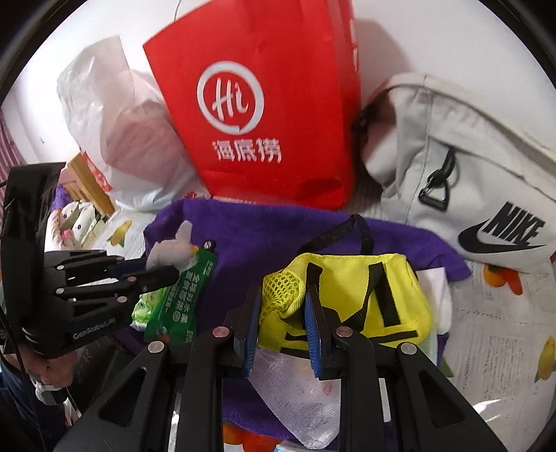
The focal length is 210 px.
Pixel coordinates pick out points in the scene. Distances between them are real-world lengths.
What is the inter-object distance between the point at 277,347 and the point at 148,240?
22.3 cm

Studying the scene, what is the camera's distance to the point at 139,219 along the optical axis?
1.120 ft

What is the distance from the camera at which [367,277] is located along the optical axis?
0.133 metres

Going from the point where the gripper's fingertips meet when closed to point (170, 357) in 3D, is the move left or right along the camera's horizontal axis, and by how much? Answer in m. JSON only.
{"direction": "left", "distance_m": 0.044}

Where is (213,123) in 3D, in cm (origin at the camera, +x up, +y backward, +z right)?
(13.1, -21.6, -8.1)

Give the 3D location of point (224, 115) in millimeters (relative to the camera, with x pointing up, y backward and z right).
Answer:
(133, -201, -64)

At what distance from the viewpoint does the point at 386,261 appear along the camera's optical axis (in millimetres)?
135

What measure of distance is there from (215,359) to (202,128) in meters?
0.253

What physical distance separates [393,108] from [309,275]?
0.577 ft

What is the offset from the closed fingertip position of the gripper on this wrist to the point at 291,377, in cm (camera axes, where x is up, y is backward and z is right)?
(-6.6, -0.2, 0.6)

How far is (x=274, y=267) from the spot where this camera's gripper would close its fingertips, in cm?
9.9

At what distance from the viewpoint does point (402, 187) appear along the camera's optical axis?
0.194 meters

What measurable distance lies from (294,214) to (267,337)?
5.89 inches

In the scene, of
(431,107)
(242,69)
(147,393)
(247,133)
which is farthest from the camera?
(247,133)

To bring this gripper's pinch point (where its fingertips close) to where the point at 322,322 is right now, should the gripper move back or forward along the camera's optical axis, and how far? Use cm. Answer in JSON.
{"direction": "back", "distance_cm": 4.6}

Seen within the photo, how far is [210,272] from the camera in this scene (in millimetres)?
234

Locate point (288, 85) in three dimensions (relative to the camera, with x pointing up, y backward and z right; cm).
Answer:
(13.2, -15.4, 0.5)

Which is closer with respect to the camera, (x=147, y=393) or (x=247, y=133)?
(x=147, y=393)

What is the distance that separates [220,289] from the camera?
22.1 centimetres

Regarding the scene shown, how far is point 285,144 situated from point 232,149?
0.233ft

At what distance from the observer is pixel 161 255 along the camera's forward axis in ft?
0.546

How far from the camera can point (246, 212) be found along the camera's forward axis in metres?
0.252

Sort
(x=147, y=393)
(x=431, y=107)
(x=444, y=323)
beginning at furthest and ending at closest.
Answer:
(x=431, y=107) → (x=444, y=323) → (x=147, y=393)

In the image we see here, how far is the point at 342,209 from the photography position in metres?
0.260

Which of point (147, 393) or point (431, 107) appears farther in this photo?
point (431, 107)

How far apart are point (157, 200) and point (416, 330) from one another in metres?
0.372

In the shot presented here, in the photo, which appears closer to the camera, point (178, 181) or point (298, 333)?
point (298, 333)
